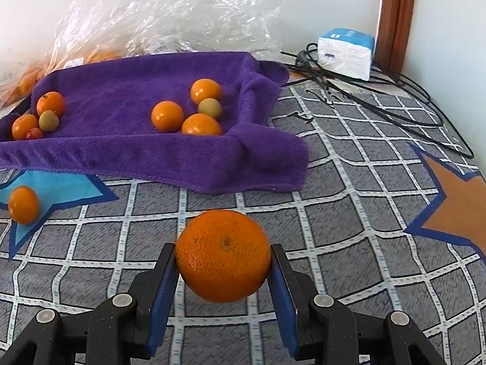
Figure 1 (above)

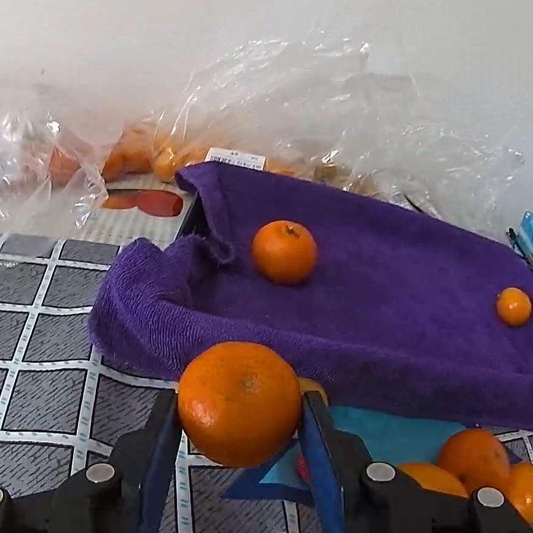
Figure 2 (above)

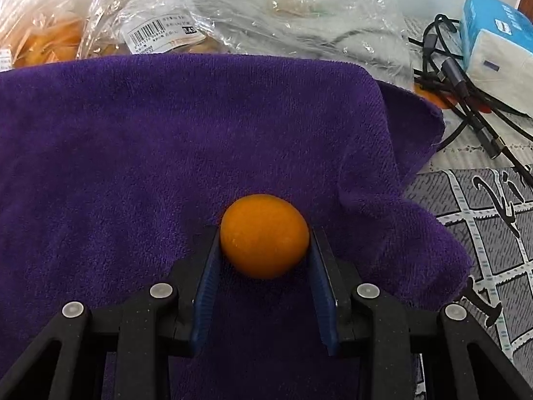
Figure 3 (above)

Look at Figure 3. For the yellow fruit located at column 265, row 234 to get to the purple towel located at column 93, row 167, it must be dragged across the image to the left.
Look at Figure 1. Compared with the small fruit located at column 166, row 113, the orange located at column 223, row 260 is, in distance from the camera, closer.
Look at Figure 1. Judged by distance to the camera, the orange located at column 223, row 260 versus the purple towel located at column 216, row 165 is closer.
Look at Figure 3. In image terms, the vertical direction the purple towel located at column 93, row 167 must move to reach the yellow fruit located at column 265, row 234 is down.
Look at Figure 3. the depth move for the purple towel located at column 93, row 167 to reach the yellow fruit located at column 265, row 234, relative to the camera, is closer
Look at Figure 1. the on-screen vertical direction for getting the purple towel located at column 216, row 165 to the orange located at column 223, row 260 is down
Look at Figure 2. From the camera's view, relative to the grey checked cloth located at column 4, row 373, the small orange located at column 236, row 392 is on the right.
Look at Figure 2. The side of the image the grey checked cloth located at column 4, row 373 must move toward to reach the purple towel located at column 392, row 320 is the right.
